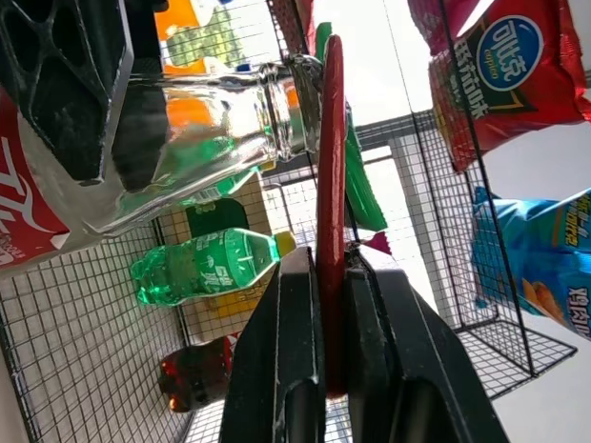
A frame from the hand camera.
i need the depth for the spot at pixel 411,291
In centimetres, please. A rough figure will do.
7 centimetres or so.
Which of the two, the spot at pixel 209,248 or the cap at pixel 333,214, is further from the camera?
The spot at pixel 209,248 lies farther out.
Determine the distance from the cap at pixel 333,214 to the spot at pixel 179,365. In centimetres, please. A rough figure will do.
Around 33 centimetres, point to point.
